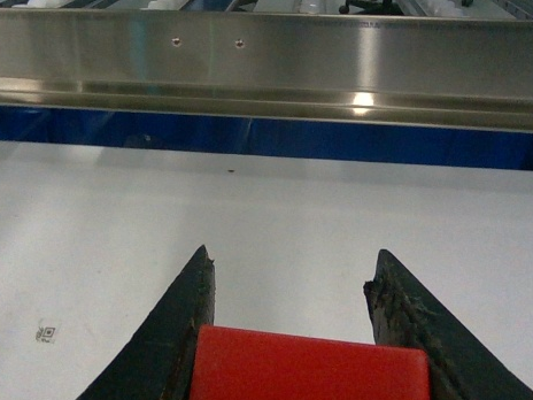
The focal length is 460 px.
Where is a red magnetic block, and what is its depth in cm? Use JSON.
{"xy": [254, 378], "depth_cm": 6.5}
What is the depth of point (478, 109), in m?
0.41
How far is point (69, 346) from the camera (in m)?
0.35
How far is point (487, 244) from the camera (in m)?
0.42
